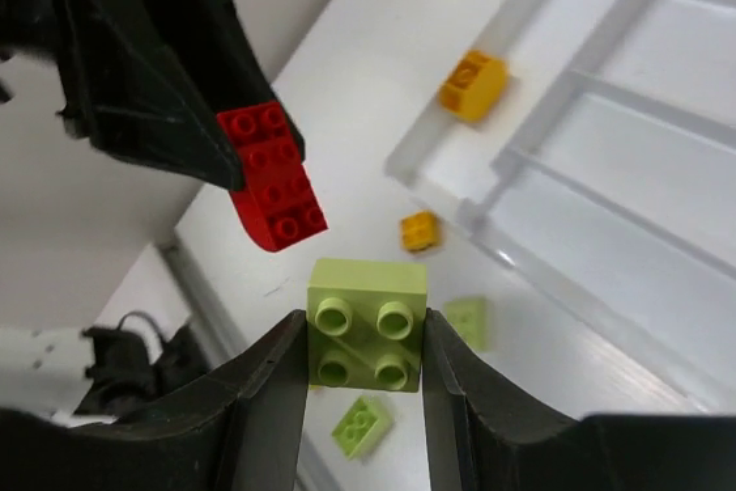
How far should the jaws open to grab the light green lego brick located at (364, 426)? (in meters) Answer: 0.036 m wide.
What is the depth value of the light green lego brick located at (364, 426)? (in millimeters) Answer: Looks like 440 mm.
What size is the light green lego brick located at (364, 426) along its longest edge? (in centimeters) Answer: Somewhere around 5.4 cm.
